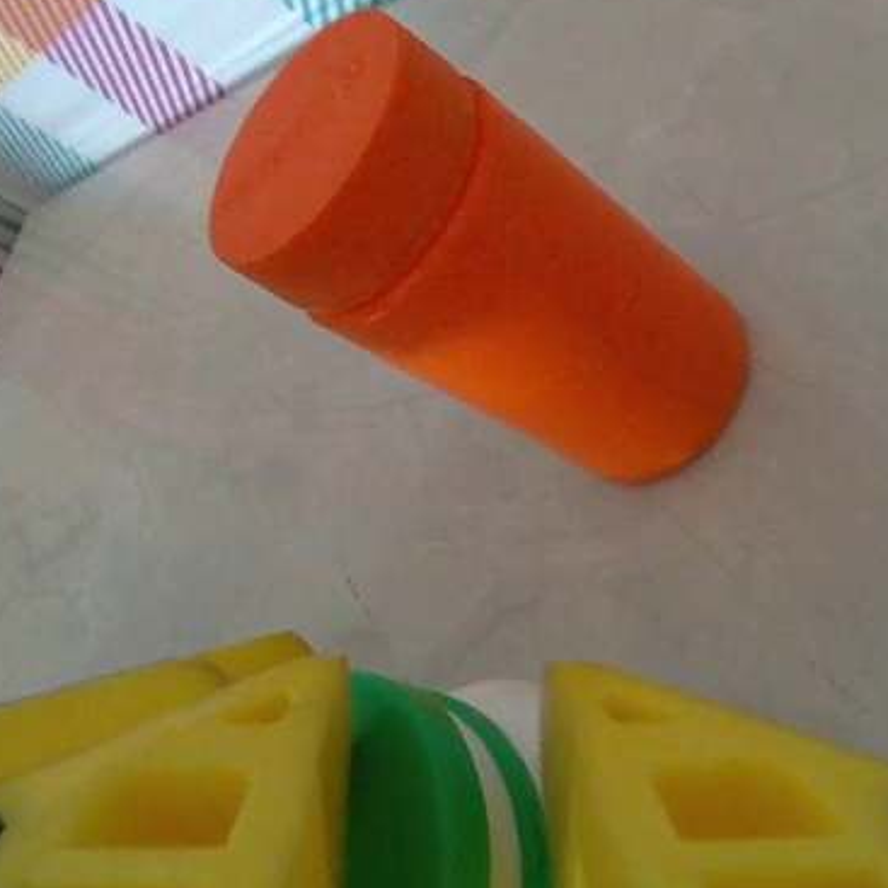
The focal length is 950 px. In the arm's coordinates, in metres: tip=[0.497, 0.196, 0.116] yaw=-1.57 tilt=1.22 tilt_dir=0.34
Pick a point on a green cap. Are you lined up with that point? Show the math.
Green cap: at (405, 790)
Going straight down, the gripper lands at: (451, 712)
Error right in the picture ~ 0.000 m
Error up in the picture ~ -0.008 m
Picture right, in the arm's axes = (cos(yaw), sin(yaw)) = (cos(-1.57), sin(-1.57)) = (0.001, -1.000)
Picture up, in the arm's axes = (-sin(yaw), cos(yaw)) = (1.000, 0.001)
Move = error right * picture right + error up * picture up = 0.000 * (0.001, -1.000) + (-0.008) * (1.000, 0.001) = (-0.008, 0.000) m
New position = tip + move = (0.497, 0.196) + (-0.008, 0.000) = (0.489, 0.196) m
Length of the move = sqrt((-0.008)**2 + 0.000**2) = 0.008 m
Lined up (within 0.02 m)? 0.008 < 0.02, so yes
